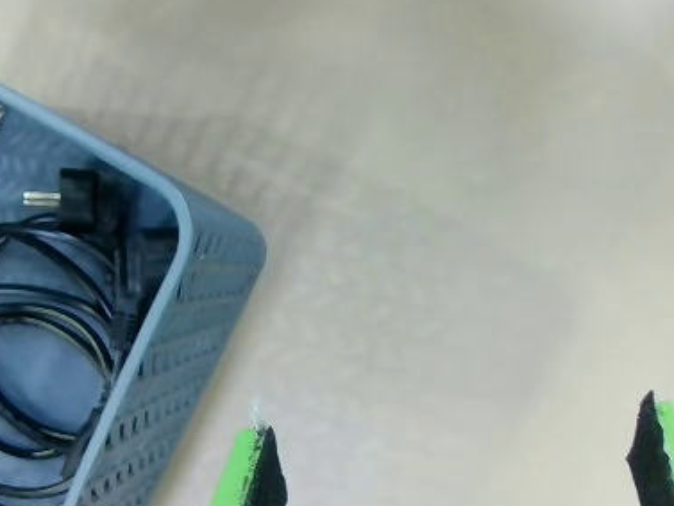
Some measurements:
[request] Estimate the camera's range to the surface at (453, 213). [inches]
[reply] 13.1 inches
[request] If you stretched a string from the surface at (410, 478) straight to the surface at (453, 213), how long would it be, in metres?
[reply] 0.143 metres
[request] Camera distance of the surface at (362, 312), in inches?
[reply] 13.4 inches
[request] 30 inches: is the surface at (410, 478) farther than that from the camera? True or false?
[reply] false
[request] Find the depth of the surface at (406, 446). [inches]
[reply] 13.2 inches
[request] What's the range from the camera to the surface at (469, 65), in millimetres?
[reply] 331 millimetres
